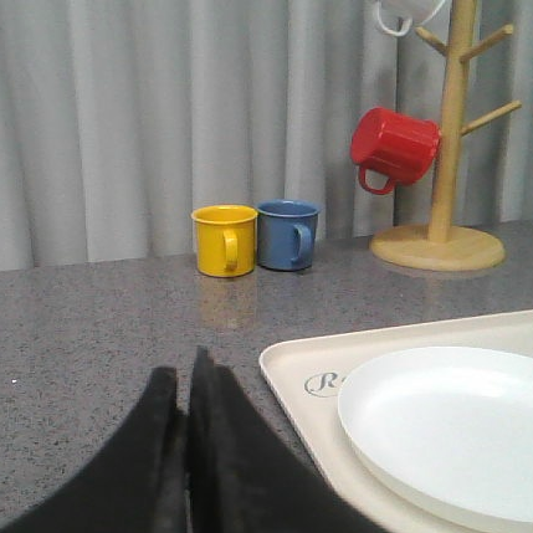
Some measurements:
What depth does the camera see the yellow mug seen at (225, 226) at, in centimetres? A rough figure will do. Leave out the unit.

66

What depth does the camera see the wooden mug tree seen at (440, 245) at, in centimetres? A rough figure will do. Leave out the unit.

73

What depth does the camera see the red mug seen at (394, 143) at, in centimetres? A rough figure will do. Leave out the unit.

66

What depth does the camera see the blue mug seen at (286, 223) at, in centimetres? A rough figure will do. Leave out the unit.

68

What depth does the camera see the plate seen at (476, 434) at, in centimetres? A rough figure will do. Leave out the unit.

39

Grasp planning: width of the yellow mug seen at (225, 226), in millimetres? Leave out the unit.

65

